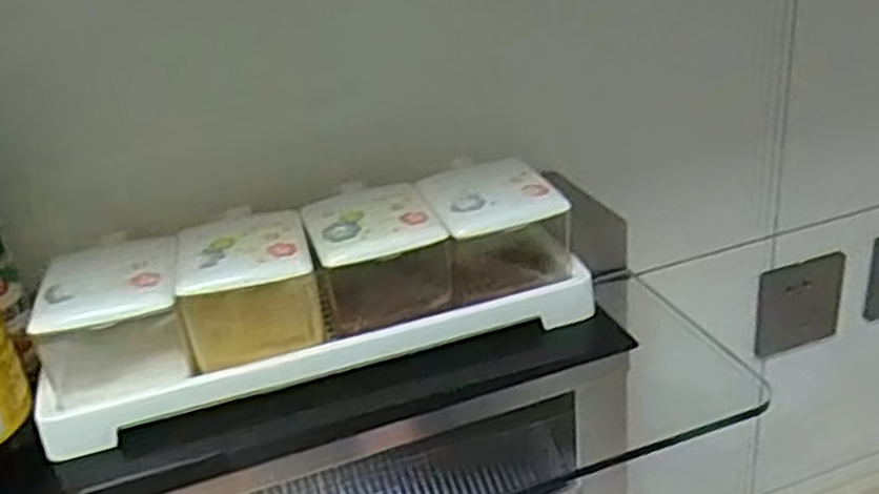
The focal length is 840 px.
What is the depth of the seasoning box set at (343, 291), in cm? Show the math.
Opposite edges: (40, 365), (572, 221)
Physical size: about 31.9 cm
Size in the image = sqrt((572 - 40)^2 + (365 - 221)^2) = 551 px
Distance from the camera = focal length * physical size / size in the image = 840 * 31.9 / 551 = 48.6 cm
